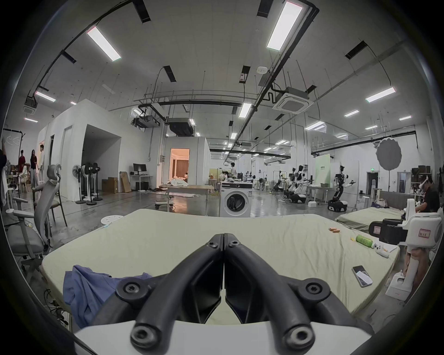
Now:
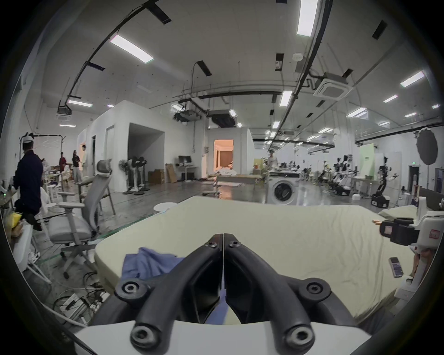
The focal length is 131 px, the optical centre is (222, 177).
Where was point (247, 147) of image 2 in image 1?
[204, 157]
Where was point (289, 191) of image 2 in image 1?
[242, 201]
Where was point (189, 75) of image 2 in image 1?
[153, 79]
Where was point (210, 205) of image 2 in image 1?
[154, 219]
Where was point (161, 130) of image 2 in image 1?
[118, 135]
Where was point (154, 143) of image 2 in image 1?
[110, 148]
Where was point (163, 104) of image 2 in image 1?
[124, 107]
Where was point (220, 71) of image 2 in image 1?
[184, 79]
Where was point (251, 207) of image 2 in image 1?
[197, 221]
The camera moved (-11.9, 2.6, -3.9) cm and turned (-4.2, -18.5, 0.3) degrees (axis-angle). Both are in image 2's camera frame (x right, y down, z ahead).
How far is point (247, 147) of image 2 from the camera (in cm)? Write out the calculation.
Match in image 1: (204, 157)
Lens distortion: small
Corrected for the turn = (204, 157) rotated by (4.2, 18.5, -0.3) degrees = (247, 147)
Disparity in x = 247 - 247 = 0 px, too small to triangulate
Estimated depth ≈ 729.5 cm
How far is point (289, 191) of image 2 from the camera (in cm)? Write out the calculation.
Match in image 1: (242, 201)
Lens distortion: too large to triangulate
Estimated depth ≈ 229.7 cm
